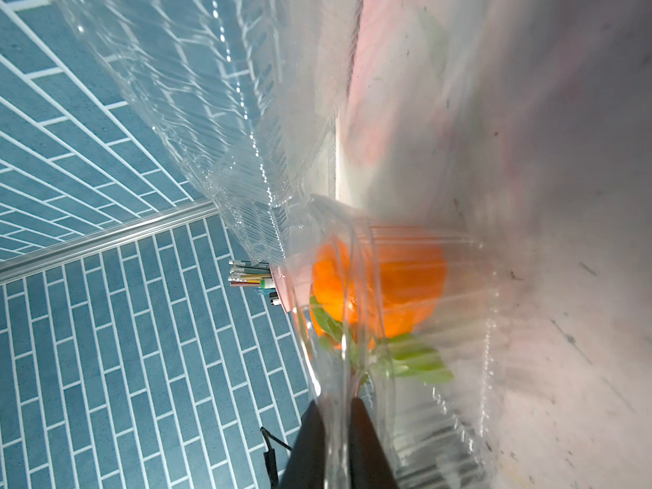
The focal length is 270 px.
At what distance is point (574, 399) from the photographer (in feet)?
0.312

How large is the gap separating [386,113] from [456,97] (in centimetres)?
6.1

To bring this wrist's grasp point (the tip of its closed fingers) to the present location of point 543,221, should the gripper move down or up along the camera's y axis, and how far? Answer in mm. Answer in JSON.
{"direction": "up", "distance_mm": 60}

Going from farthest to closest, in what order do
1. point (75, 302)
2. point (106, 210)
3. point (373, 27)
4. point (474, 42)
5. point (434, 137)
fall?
point (75, 302) → point (106, 210) → point (373, 27) → point (434, 137) → point (474, 42)

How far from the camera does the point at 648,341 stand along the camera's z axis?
0.226 feet

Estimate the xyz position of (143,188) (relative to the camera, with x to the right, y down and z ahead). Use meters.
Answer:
(-0.366, -0.103, 0.558)

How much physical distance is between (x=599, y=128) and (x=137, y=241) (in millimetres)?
800

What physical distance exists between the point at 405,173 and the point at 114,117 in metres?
0.433

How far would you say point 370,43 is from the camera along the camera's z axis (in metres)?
0.161

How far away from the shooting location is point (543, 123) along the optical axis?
0.080 metres

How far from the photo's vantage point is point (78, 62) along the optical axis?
12.50 inches

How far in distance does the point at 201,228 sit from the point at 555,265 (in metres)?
0.715

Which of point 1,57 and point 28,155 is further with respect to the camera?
point 28,155

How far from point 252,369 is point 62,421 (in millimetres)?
401

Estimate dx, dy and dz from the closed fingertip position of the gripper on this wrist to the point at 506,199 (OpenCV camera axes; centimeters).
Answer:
(6.4, -6.9, 0.7)

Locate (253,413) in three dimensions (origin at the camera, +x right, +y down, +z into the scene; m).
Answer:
(-0.162, 0.353, 0.608)

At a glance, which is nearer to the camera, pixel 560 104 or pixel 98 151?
pixel 560 104

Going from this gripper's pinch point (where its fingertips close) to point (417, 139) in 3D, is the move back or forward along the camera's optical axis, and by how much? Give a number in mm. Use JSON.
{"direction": "forward", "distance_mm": 51}

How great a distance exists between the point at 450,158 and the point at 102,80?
42.4 centimetres

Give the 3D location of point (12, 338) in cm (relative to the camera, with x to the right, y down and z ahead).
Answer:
(-69.1, 19.2, 60.8)

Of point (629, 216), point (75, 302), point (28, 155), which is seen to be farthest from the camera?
point (75, 302)

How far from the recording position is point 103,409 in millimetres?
590

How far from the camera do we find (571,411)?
9.8cm

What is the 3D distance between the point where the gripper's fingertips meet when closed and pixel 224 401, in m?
0.627

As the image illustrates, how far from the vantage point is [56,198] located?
49.7 centimetres

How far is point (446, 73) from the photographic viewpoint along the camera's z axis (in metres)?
0.112

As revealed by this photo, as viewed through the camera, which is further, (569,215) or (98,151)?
(98,151)
